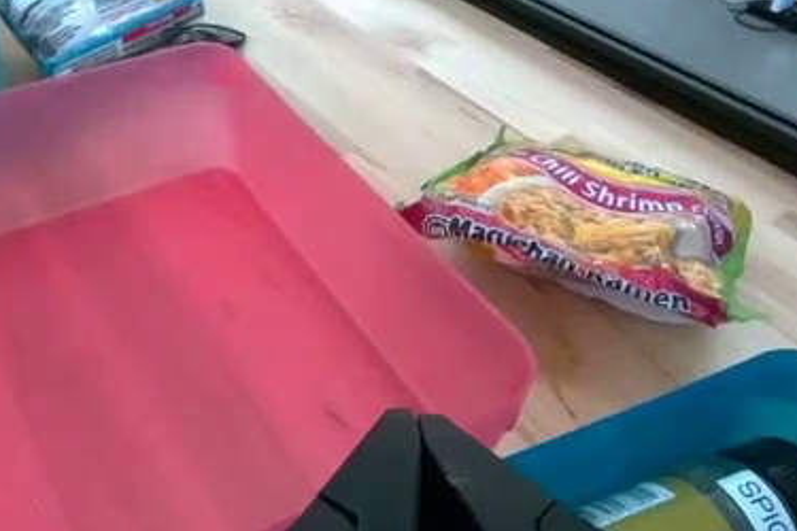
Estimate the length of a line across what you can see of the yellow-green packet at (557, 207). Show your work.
Real span: about 13.6 cm
Edges: (451, 169), (740, 274)
Span in pixels = sqrt((740 - 451)^2 + (274 - 169)^2) = 307 px
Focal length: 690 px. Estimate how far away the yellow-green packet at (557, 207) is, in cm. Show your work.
Distance = focal length * real span / span in pixels = 690 * 13.6 / 307 = 30.6 cm
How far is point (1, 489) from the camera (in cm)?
25.3
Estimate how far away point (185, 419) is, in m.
0.275
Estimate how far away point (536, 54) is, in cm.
48.1
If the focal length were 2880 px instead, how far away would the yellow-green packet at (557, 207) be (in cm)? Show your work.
Distance = focal length * real span / span in pixels = 2880 * 13.6 / 307 = 127.6 cm
